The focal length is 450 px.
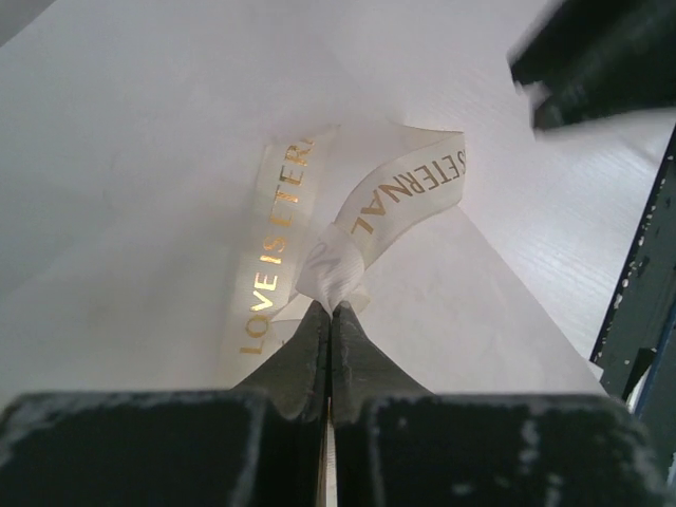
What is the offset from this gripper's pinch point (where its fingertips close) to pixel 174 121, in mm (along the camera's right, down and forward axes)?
(-61, -70, 27)

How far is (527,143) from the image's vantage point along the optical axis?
0.955 feet

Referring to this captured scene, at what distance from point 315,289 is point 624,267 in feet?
0.96

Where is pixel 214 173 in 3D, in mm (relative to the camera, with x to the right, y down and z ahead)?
(-51, -33, 189)

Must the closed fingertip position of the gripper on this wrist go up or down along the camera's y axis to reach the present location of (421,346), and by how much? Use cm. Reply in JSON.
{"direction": "down", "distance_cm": 3.5}

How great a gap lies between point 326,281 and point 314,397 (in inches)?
2.47

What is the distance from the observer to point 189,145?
18.1 cm

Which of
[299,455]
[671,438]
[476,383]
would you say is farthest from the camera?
[671,438]

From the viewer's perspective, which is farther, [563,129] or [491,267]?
[491,267]

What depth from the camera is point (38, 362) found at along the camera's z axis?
0.528 feet

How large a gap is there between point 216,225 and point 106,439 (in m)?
0.16

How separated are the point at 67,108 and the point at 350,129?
13.4cm

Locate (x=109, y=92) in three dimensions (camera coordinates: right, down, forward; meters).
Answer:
(-0.083, -0.058, 0.162)

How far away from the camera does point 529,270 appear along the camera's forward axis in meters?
0.30

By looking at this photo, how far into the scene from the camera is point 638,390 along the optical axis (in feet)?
1.14

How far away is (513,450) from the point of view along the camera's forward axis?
0.03 metres

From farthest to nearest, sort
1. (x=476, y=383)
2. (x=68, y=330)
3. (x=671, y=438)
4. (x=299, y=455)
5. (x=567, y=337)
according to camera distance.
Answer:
(x=671, y=438) > (x=567, y=337) > (x=476, y=383) > (x=68, y=330) > (x=299, y=455)

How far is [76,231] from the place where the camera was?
0.16 meters

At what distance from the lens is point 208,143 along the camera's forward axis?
0.611 feet

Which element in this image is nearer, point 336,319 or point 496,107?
point 336,319

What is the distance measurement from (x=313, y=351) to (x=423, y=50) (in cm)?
21.8

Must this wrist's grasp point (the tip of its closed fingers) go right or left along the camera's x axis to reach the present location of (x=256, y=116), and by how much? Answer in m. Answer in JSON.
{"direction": "left", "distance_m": 0.034}

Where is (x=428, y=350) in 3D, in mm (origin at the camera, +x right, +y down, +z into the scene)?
(52, 56, 261)

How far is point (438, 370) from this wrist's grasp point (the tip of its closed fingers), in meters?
0.14

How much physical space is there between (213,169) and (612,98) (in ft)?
0.47

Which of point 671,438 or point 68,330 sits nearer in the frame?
point 68,330

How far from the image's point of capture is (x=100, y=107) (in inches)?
6.35
